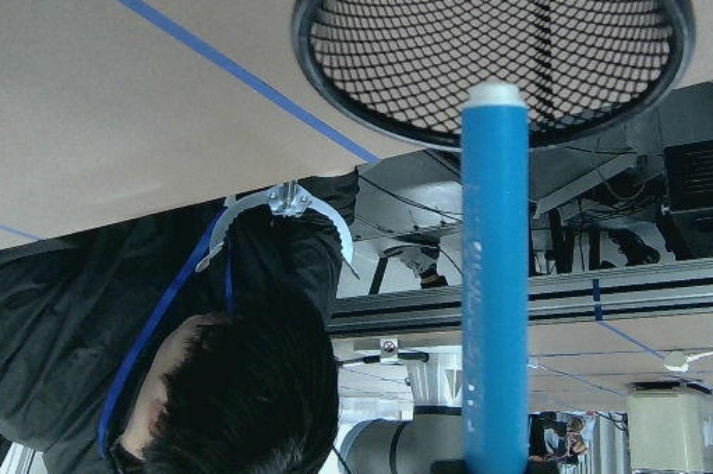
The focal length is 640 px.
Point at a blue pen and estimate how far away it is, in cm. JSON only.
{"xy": [494, 289], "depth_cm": 12.9}
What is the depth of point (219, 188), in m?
0.48
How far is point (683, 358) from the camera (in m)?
1.07
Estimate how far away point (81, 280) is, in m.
0.82
